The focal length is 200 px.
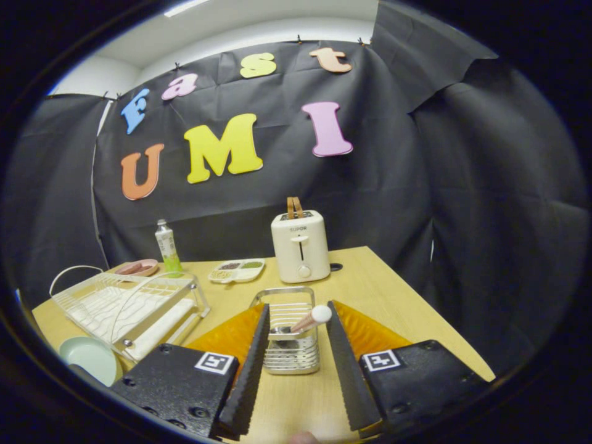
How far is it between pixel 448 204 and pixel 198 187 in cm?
101.7

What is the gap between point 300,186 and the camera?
74.0cm

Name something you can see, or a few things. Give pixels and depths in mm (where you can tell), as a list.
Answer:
- divided tray [237,271]: 520 mm
- white wire dish rack [129,306]
- green-and-white bottle [167,246]: 521 mm
- pink dish [138,267]: 574 mm
- white toaster [300,245]: 401 mm
- pale green plate [90,359]

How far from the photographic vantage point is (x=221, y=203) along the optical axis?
74.7 cm

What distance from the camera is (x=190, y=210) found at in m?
0.75

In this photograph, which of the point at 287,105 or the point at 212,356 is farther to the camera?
the point at 287,105

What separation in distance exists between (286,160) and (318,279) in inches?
20.72

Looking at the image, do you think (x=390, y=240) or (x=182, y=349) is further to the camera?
(x=390, y=240)

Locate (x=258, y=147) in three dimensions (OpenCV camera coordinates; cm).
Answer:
(-14.7, -33.9, 72.4)

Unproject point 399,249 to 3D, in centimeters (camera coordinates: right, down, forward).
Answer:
(43.9, 13.2, 75.9)

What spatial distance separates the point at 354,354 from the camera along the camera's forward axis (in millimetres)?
71

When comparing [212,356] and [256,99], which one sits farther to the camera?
[256,99]

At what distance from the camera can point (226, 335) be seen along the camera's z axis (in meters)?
0.09

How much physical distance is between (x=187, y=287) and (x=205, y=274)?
0.27 meters

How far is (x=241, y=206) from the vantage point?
29.43 inches

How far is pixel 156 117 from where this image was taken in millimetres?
689

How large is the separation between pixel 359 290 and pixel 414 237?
566 millimetres

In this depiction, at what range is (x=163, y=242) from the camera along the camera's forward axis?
51.4cm
